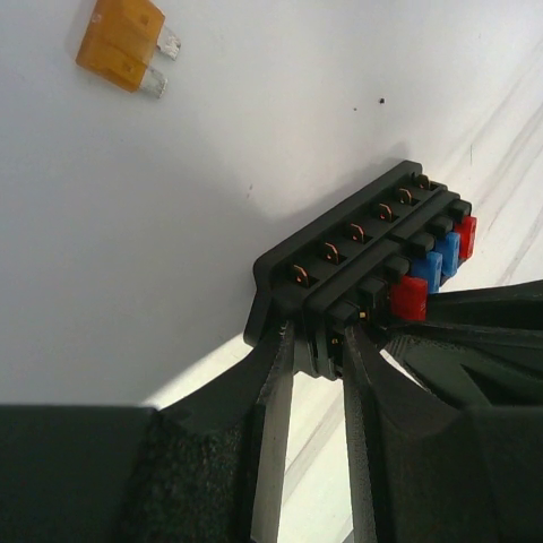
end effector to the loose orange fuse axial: 11 mm.
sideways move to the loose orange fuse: Left by 33 mm.
